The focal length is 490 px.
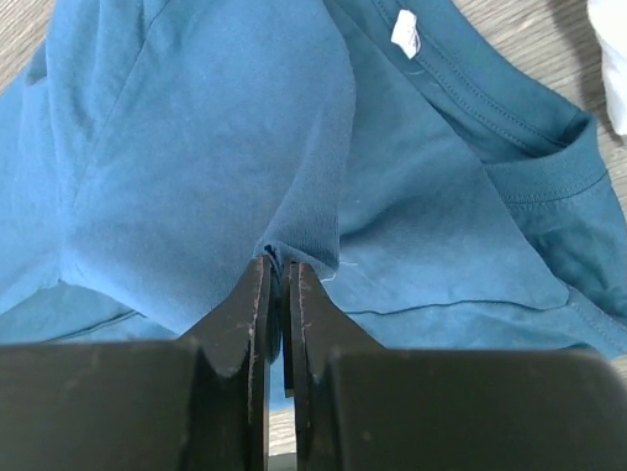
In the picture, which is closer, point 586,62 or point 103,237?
point 586,62

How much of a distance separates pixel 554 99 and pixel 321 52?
0.326ft

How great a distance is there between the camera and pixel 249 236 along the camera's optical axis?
248mm

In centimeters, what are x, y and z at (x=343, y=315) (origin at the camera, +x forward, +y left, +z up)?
(9.6, -0.6, -1.6)

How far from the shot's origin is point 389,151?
226 mm

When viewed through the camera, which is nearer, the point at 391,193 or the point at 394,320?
the point at 391,193

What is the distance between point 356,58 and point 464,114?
5.5 cm

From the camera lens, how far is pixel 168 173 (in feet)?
0.860

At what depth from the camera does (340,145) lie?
0.197 m

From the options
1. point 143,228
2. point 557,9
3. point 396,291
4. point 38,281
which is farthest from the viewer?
point 38,281

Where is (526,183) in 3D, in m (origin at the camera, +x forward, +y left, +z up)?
(0.202, -0.088, 0.022)

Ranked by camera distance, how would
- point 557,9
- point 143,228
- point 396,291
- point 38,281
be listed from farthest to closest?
point 38,281, point 143,228, point 396,291, point 557,9

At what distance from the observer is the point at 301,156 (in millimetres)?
226

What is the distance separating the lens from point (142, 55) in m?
0.239

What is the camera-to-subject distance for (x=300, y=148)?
227 mm

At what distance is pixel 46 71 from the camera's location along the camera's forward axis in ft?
0.902

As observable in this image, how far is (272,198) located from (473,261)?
3.85 inches

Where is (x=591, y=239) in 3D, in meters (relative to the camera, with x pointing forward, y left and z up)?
(0.202, -0.114, -0.001)

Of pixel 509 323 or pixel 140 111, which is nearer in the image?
pixel 509 323

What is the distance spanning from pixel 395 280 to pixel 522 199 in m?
0.068

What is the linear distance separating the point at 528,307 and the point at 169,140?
192mm

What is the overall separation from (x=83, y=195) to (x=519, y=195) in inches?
9.54

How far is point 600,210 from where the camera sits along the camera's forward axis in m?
0.195
